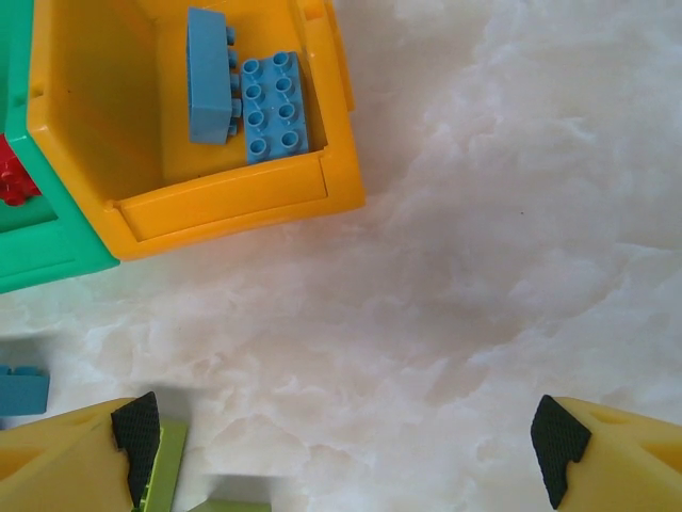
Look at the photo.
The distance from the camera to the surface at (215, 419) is 199 mm.
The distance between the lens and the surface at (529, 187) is 200 mm.
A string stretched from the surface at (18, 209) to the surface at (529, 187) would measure 290 mm.
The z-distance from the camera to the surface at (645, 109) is 199 mm.
